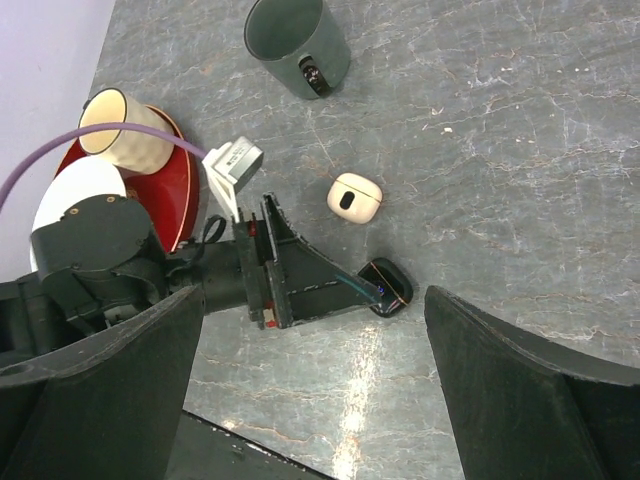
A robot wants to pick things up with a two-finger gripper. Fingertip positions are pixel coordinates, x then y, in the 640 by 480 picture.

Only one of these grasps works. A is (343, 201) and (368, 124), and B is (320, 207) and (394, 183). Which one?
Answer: B

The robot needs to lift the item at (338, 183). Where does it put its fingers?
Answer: [[355, 240], [360, 163]]

